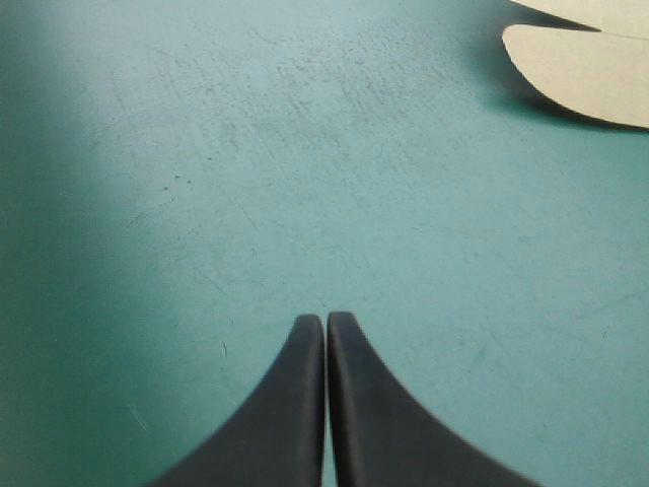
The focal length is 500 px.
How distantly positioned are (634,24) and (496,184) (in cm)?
22.4

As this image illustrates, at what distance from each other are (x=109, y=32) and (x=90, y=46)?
0.093 ft

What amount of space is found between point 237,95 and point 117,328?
0.785 ft

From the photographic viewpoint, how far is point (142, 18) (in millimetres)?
543

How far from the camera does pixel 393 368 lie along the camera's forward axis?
11.21 inches

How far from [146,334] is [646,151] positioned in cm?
40.6

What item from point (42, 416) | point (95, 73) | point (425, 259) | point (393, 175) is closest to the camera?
point (42, 416)

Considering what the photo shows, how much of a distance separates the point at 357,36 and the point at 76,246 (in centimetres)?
35.0

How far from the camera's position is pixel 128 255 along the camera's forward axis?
13.09 inches

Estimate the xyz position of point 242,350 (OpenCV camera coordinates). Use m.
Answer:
(-0.045, 0.076, 0.290)

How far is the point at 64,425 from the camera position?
26.0 centimetres

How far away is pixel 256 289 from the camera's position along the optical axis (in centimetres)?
31.7

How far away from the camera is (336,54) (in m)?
0.50

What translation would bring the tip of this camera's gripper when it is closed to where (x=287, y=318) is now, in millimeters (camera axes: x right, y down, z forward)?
(-22, 29, 184)

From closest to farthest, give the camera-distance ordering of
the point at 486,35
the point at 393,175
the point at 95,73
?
1. the point at 393,175
2. the point at 95,73
3. the point at 486,35

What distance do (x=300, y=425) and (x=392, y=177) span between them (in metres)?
0.33

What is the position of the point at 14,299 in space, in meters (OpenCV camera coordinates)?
(-0.186, 0.049, 0.308)

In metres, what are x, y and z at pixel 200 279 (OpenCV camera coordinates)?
(-0.077, 0.039, 0.321)

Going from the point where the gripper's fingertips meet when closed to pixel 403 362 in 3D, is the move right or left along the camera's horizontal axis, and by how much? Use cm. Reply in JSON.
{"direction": "right", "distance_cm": 4.6}

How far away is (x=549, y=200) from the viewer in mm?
375

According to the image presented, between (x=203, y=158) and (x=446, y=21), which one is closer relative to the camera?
(x=203, y=158)

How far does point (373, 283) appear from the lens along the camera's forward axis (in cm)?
32.2

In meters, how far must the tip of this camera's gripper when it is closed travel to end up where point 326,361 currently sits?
0.02

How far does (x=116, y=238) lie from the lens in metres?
0.34

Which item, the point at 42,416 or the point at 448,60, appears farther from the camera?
the point at 448,60

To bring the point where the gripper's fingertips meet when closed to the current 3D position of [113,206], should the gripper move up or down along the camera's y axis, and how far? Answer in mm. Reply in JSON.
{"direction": "up", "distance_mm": 40}

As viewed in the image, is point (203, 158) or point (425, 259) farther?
point (203, 158)
